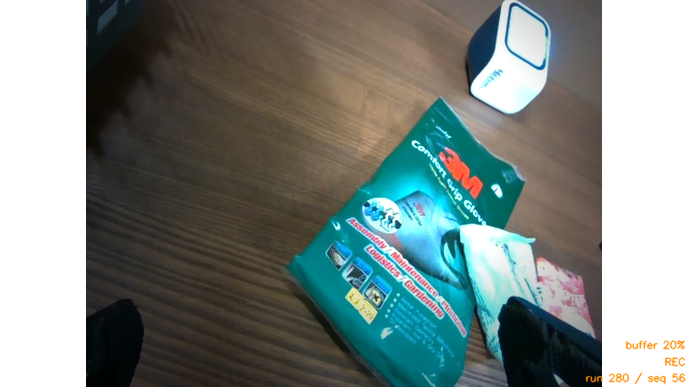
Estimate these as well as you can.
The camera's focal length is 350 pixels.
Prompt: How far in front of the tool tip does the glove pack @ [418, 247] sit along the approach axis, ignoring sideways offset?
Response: 14.3 cm

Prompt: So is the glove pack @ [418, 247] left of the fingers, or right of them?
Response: right

